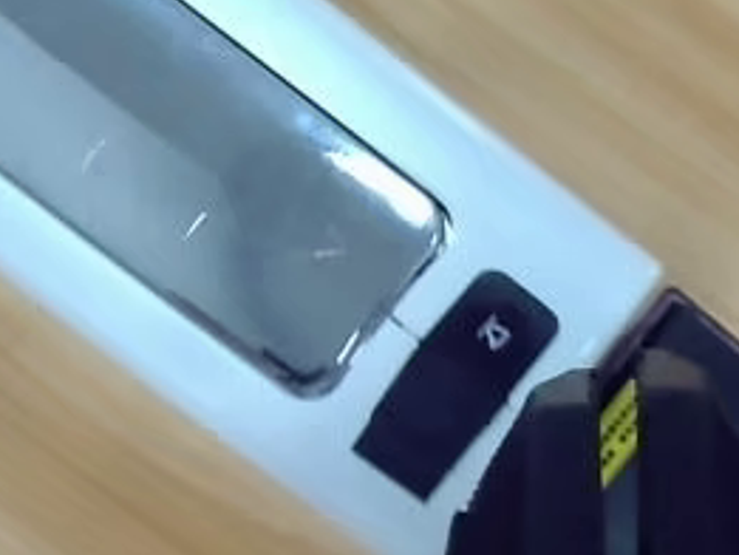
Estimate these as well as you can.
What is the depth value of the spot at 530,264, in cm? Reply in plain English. Close to 17.6 cm.
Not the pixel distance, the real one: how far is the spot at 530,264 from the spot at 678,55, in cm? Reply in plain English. About 26.7 cm, straight-line.
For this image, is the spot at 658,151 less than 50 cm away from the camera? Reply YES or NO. YES.
